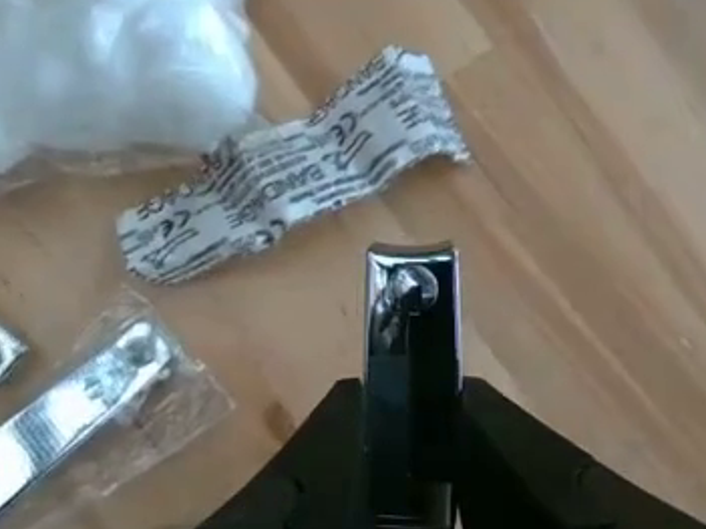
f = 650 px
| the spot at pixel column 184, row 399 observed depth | 14 cm |
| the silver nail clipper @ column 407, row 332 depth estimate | 10 cm |
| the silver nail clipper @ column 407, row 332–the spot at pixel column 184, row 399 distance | 6 cm |
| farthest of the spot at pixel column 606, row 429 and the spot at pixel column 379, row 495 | The spot at pixel column 606, row 429 |
